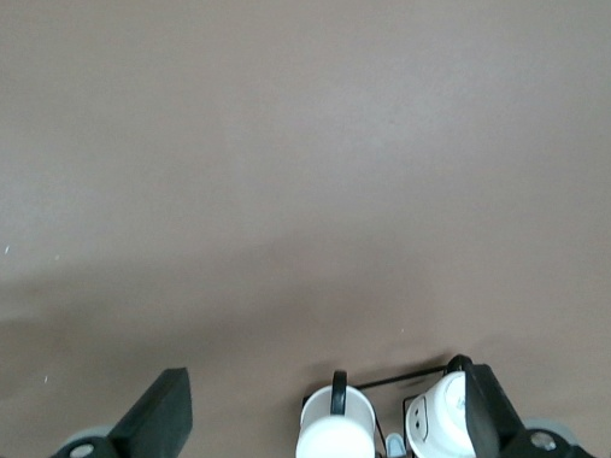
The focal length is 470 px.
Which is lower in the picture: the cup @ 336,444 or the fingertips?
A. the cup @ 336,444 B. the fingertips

A

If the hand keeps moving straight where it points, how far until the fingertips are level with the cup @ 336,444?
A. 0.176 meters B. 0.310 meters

B

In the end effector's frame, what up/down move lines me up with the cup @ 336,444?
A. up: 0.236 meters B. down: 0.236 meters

B

